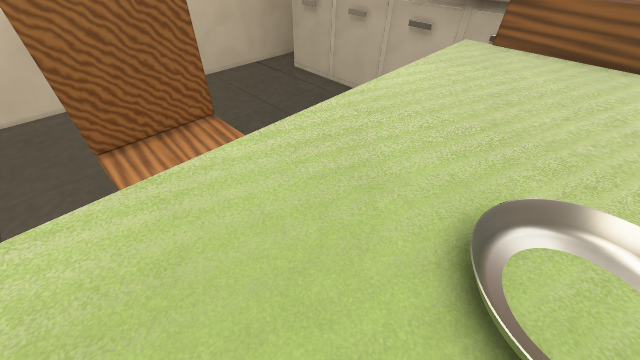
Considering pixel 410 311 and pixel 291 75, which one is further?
pixel 291 75

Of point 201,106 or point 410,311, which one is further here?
point 201,106

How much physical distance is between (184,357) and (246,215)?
17.5 centimetres

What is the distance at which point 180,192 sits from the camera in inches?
16.31

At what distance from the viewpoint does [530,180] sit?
0.455m

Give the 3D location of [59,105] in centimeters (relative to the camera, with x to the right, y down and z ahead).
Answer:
(-208.5, -59.6, 217.9)

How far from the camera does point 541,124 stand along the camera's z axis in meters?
0.603

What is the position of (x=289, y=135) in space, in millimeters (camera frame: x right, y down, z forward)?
(-61, -89, 545)

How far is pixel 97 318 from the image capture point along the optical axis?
27.5 centimetres

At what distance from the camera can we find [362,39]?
238.7 cm

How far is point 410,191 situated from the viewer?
42.8 cm

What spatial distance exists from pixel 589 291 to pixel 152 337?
47.0 cm

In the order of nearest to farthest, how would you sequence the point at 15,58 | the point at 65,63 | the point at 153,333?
the point at 153,333, the point at 65,63, the point at 15,58

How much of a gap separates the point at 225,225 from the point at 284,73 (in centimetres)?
291.4

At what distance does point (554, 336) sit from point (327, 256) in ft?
0.793

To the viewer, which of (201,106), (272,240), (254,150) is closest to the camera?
(272,240)

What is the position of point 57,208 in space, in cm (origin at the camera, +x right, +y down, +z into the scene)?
(-138.2, 15.0, 143.3)

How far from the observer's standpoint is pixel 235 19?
2867mm

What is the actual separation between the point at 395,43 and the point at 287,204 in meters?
2.228

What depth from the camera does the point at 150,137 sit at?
109.6 cm

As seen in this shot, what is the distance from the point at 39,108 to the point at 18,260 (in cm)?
262.2

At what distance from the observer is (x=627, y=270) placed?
1.069 ft

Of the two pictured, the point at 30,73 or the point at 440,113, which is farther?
the point at 30,73
